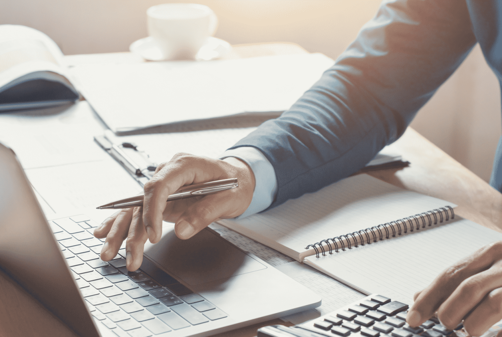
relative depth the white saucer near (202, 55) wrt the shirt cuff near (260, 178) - 49.0 cm
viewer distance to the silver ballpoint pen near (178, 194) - 66.6 cm
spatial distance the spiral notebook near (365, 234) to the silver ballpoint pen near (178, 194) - 16.7 cm
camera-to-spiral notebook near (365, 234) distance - 69.0 cm
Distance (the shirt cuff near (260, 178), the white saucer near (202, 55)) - 53.2 cm
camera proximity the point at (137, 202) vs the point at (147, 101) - the point at (137, 202)
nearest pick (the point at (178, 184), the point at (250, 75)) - the point at (178, 184)
